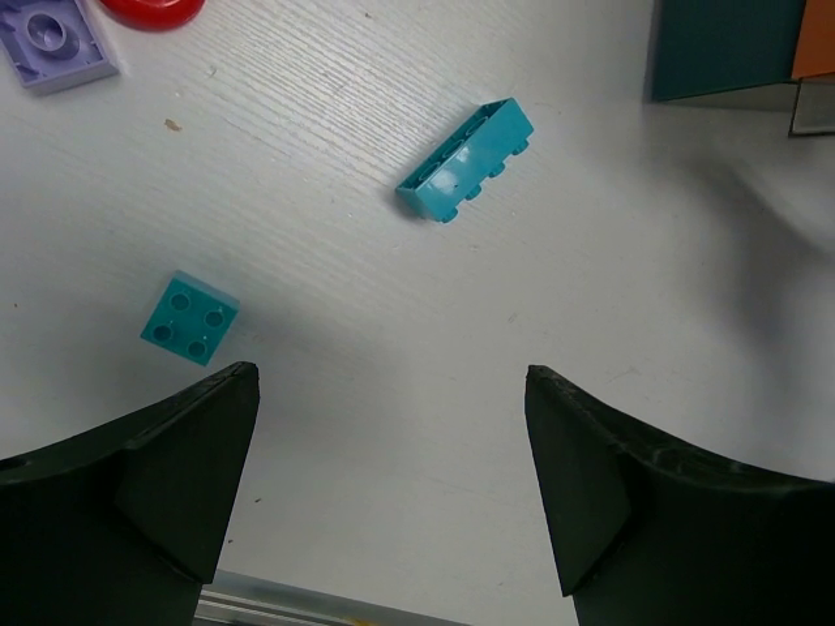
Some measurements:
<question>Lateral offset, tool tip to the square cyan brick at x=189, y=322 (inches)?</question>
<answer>Compared with the fingertips, the square cyan brick at x=189, y=322 sits off to the side by 3.6 inches left.</answer>
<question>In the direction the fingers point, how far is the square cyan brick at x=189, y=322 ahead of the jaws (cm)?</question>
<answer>To be level with the square cyan brick at x=189, y=322, the gripper must still advance 6.1 centimetres.</answer>
